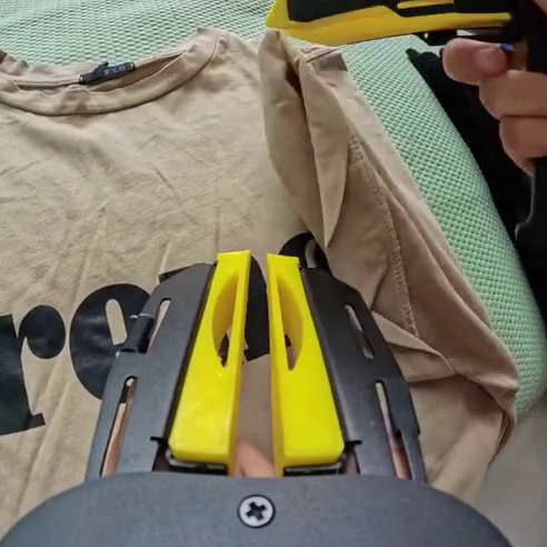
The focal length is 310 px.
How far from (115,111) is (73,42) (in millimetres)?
114

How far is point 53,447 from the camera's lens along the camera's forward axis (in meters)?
0.130

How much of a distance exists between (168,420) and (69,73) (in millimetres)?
277

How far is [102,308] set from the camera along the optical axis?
165mm

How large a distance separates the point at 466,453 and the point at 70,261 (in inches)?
12.82

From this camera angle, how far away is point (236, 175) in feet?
0.713

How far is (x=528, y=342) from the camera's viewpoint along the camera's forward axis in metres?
0.262

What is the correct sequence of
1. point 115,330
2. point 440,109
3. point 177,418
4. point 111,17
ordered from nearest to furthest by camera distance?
point 177,418
point 115,330
point 111,17
point 440,109

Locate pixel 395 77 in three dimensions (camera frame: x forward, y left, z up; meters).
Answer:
(0.324, -0.151, 0.240)

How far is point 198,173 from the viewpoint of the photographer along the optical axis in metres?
0.208

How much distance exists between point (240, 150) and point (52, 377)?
7.80 inches

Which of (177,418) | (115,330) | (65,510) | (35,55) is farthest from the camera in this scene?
(35,55)

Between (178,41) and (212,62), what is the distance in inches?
2.08

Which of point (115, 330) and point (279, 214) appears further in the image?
point (279, 214)

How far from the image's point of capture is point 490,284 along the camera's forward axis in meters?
0.262

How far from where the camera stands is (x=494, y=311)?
0.253 m

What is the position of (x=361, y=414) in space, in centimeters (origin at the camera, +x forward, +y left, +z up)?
(7.1, -2.2, -3.5)

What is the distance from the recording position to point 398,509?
4.7 cm

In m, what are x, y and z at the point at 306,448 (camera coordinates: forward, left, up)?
(0.064, -0.008, -0.040)

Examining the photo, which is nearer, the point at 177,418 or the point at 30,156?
the point at 177,418

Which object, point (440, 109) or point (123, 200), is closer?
point (123, 200)

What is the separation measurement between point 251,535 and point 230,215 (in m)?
0.187

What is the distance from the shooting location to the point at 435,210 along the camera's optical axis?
26.7cm
